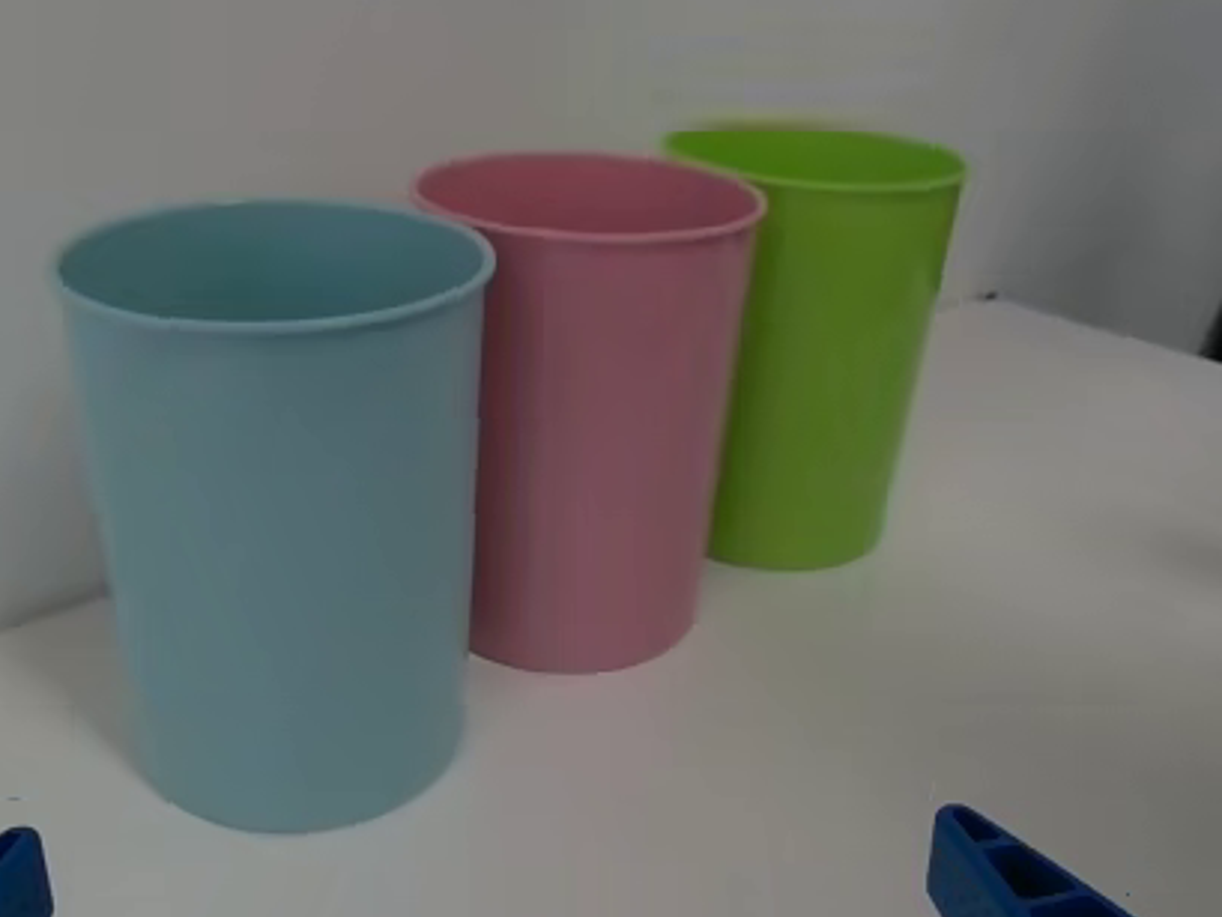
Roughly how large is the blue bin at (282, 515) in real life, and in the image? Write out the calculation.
Physical size ≈ 26.5 cm
Opposite edges: (274, 201), (274, 831)
Apparent size = 831 - 201 = 630 px
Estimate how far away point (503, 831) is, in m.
0.49
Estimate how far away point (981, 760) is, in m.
0.53
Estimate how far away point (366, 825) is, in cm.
49.1
